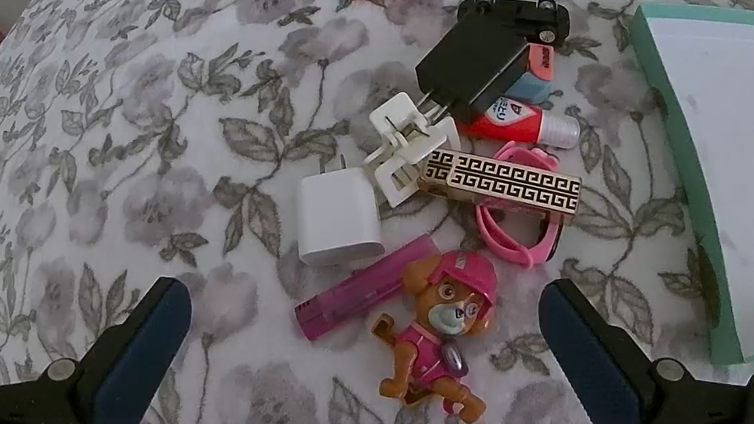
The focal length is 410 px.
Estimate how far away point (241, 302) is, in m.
0.215
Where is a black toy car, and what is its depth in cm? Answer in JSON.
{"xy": [519, 17], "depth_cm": 23.6}
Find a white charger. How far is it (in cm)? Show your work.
Location: (337, 220)
Endpoints: (297, 221), (379, 211)
Size in pixels = sqrt((379 - 297)**2 + (221 - 211)**2) = 83 px
Physical size ~ 4.1 cm
Depth = focal length * physical size / size in pixels = 410 * 4.1 / 83 = 20.3 cm
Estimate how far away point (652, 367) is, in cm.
6.2
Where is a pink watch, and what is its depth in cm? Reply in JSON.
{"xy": [519, 233], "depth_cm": 20.3}
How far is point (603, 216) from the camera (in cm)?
19.6
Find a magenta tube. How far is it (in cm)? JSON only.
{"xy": [358, 294], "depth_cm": 19.6}
